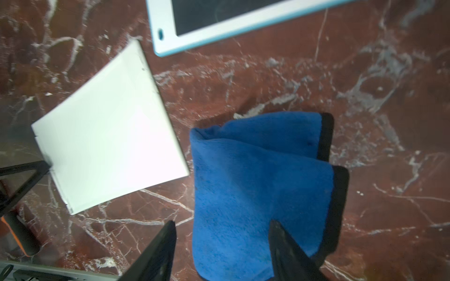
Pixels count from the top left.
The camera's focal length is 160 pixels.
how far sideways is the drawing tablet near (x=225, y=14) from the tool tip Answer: Right 0.2 cm
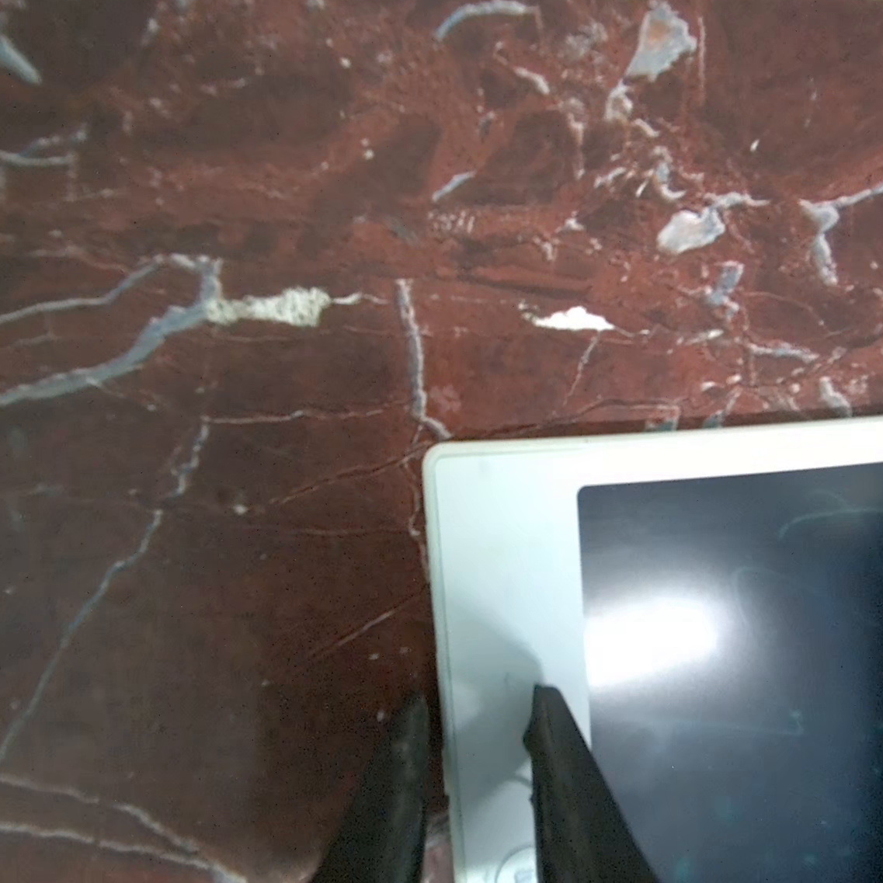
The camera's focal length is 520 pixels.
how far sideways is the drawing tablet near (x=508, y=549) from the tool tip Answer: Right 0.6 cm
